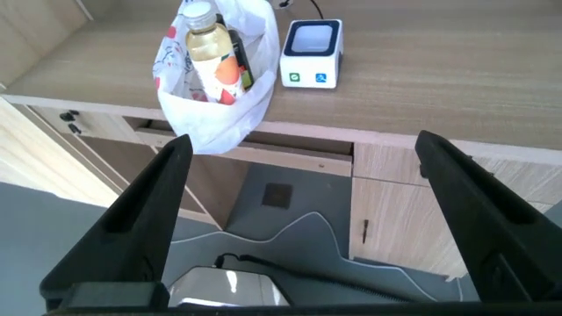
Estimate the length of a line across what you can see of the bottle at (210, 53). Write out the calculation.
Physical size ≈ 5.9 cm
Edges: (191, 60), (232, 47)
Apparent size = √((232 - 191)² + (60 - 47)²) = 43 px
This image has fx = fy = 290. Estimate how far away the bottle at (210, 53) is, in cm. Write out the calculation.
Depth = focal length · physical size / apparent size = 290 · 5.9 / 43 = 39.8 cm
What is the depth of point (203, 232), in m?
1.158
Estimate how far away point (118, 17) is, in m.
0.847
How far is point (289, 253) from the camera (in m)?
1.044
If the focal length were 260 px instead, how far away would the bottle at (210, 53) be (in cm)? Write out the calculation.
Depth = focal length · physical size / apparent size = 260 · 5.9 / 43 = 35.7 cm
